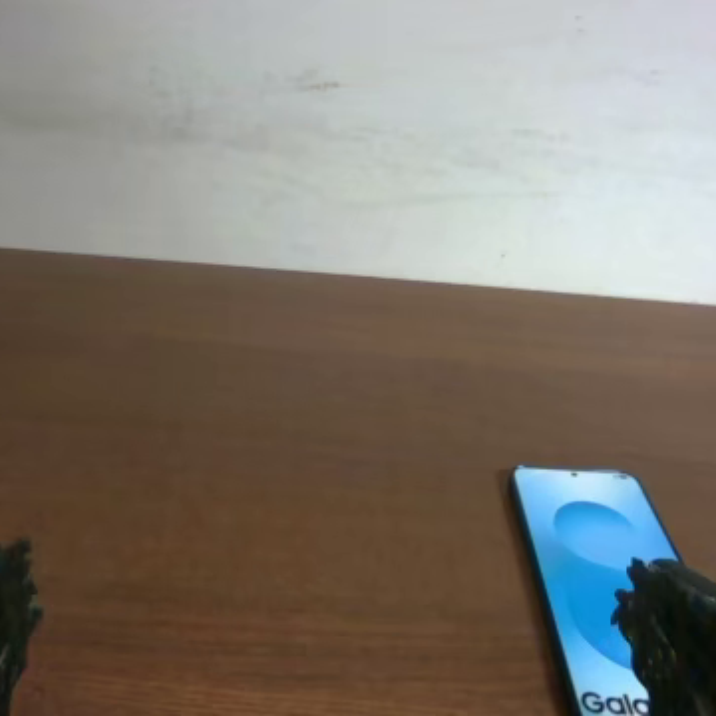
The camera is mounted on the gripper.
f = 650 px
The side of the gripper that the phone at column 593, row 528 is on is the right.
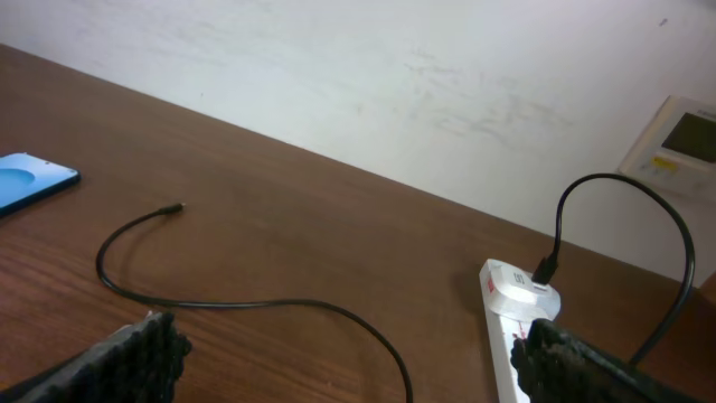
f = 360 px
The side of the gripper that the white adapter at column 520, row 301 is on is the right.
